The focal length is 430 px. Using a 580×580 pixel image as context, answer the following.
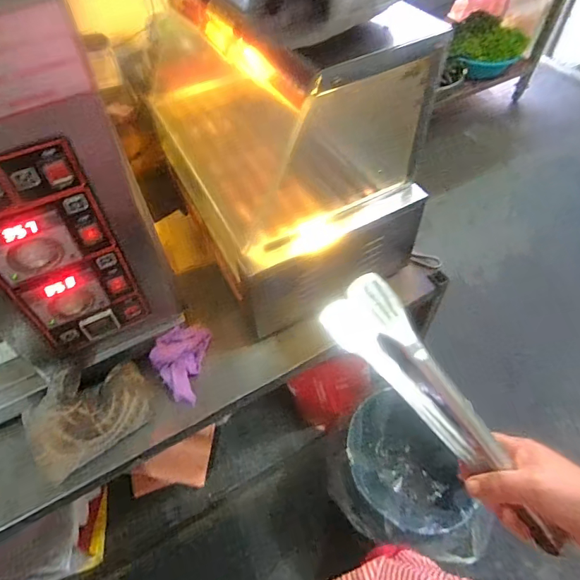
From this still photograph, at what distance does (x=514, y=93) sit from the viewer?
237.5cm

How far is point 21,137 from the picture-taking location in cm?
38.3

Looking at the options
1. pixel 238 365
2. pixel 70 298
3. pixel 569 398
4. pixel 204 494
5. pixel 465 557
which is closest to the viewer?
pixel 70 298

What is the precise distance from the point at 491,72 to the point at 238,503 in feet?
6.950

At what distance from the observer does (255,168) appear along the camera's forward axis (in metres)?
0.815

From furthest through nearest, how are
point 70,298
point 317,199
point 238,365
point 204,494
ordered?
point 204,494
point 238,365
point 317,199
point 70,298

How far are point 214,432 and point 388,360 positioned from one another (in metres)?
0.879

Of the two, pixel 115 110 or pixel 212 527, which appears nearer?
pixel 115 110

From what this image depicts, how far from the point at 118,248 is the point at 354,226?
0.395 m

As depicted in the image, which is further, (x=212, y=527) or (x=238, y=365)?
(x=212, y=527)

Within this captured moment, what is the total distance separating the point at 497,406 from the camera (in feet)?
5.482

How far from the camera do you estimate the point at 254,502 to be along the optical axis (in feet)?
4.229

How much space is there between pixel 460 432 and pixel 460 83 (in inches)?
80.27

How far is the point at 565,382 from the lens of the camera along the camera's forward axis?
1563 millimetres

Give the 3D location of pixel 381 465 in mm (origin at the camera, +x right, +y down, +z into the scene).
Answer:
(229, 434, 1202)

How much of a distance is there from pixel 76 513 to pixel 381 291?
1033 mm

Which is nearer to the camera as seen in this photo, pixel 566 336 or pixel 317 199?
pixel 317 199

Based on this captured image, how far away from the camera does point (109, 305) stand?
635 millimetres

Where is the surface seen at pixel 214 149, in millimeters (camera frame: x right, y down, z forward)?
(-159, -297, 849)

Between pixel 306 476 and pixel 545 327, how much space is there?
1.012 meters

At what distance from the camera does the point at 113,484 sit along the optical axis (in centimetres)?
115.3

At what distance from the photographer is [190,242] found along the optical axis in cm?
92.4

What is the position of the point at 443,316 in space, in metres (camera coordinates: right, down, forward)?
(0.580, 0.083, 1.708)
